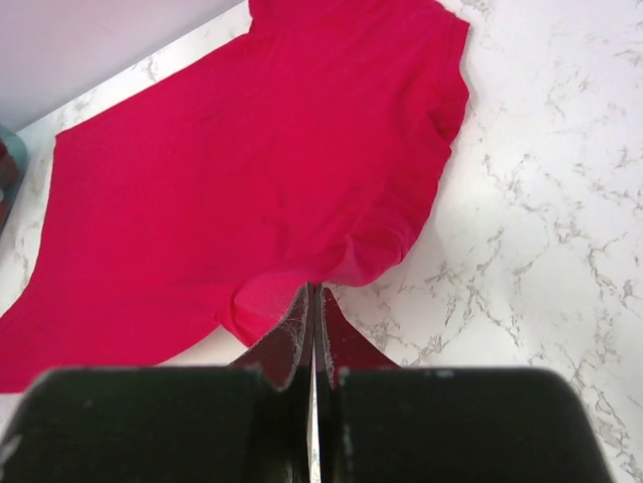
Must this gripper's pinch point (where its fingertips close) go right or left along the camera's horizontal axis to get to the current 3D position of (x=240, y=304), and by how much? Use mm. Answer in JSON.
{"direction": "left", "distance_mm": 76}

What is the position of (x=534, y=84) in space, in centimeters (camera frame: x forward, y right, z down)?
(34.9, 19.3, -14.2)

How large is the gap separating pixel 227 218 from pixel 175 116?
0.212 metres

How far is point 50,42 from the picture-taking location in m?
0.611

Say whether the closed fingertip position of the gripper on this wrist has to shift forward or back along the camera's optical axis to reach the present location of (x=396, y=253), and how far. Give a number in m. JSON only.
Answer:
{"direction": "forward", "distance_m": 0.185}

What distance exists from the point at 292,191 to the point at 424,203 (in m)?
0.140

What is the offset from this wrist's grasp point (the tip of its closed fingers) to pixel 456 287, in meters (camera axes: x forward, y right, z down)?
(0.169, 0.113, 0.016)

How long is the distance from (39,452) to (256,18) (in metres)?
0.611

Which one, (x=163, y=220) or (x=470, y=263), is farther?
(x=163, y=220)

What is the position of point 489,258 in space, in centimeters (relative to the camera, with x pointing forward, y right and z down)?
(31.5, 13.7, 1.3)

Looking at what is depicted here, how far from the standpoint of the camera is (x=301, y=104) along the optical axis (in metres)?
0.455

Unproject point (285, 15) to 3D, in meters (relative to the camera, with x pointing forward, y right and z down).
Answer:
(0.521, -0.045, -0.303)

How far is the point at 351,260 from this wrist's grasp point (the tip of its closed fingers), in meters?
0.187

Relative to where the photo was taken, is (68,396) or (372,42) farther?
(372,42)

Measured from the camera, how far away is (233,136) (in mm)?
487

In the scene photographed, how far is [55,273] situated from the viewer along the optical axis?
544mm

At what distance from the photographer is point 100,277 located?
501mm

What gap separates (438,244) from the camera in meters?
0.336

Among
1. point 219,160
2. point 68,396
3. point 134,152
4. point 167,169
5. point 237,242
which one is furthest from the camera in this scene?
point 134,152

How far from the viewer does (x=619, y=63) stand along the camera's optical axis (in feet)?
1.063

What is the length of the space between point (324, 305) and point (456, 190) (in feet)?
0.860

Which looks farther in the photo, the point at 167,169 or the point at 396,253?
the point at 167,169

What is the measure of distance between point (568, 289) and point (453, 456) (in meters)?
0.308

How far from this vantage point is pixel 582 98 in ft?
1.074

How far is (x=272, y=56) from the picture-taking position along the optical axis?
0.507m

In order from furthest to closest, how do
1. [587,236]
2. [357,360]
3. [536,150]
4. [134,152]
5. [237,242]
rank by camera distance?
[134,152], [237,242], [536,150], [587,236], [357,360]

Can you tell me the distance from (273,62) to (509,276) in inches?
15.15
